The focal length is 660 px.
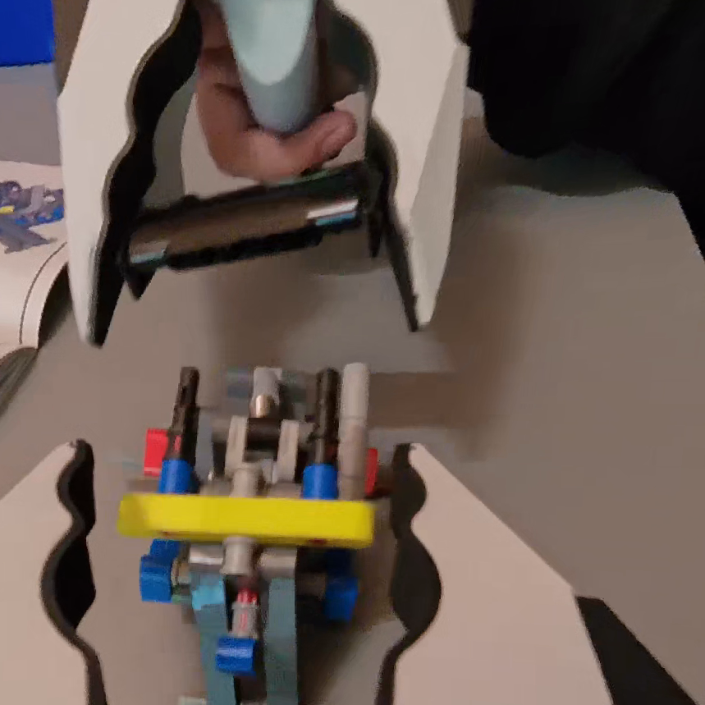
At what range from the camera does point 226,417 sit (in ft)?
0.507

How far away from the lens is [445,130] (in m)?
0.174

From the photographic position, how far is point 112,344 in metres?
0.263

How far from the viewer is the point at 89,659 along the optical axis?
0.232 ft

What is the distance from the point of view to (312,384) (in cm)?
18.1

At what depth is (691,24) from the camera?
11.61 inches

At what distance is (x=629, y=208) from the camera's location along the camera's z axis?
0.320m

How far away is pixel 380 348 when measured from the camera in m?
0.260

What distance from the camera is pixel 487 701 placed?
73 millimetres
